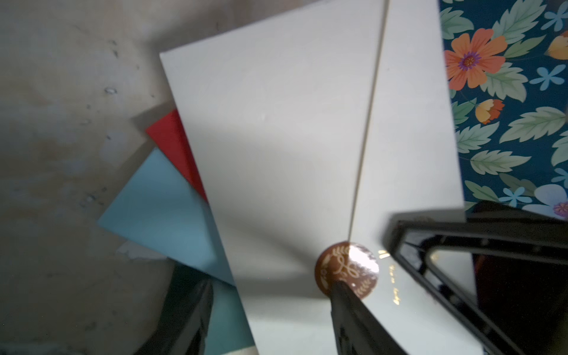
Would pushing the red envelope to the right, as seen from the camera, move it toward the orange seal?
Yes
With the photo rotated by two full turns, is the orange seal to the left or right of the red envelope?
Right
